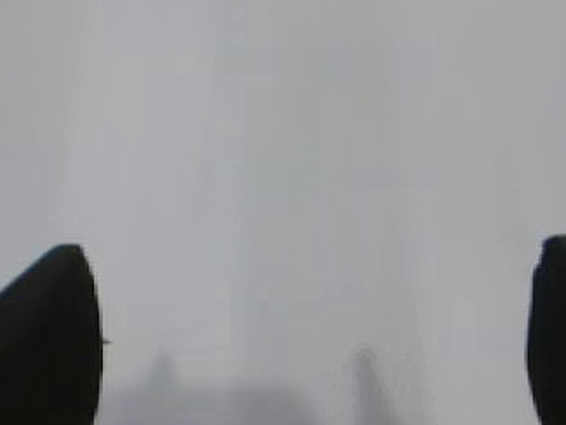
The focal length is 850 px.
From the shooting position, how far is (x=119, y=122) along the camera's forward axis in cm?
32.3

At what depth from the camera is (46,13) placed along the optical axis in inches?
13.88

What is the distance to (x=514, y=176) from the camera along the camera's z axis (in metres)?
0.306

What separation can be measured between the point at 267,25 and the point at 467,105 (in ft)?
0.291

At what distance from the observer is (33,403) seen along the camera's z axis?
0.327ft

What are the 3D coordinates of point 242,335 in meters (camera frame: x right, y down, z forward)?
(-0.013, 0.039, 0.280)

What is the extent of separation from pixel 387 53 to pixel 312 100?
38 millimetres

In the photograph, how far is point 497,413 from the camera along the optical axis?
0.867 feet

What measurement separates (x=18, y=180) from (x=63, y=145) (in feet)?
0.066

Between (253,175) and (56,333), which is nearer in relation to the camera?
(56,333)

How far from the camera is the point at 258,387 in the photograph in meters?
0.271

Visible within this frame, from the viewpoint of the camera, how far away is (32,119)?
325mm

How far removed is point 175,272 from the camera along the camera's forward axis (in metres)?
0.292

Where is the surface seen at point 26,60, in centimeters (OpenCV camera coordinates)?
(-10.1, -6.0, 34.0)

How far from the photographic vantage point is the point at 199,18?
1.144ft

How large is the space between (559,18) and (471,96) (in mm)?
58

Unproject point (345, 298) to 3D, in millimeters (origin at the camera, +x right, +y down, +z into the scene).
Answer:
(21, 28, 285)

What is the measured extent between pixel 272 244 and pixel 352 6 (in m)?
0.116

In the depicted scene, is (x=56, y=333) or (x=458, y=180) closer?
(x=56, y=333)

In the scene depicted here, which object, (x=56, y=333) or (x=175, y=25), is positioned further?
(x=175, y=25)

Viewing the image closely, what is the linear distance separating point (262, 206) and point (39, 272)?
7.66 inches
